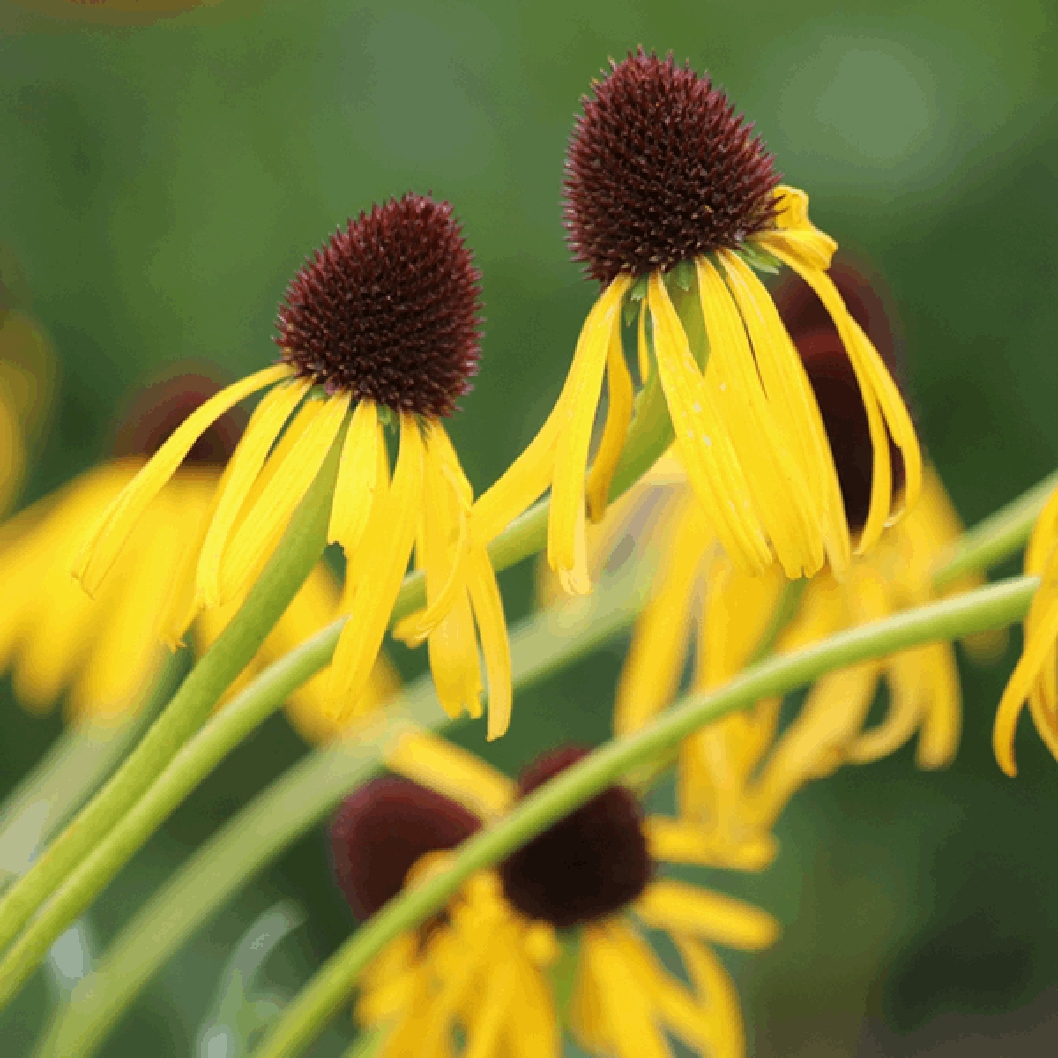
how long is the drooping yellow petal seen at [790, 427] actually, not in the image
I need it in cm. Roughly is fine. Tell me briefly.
Probably 4 cm.
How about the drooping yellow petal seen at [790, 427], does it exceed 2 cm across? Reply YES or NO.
NO
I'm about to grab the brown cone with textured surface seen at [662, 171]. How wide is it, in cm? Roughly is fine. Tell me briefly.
Best guess: 3 cm.
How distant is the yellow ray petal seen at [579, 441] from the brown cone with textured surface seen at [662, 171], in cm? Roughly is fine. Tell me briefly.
~5 cm
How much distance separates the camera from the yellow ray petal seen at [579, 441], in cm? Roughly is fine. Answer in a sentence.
The depth is 25 cm.
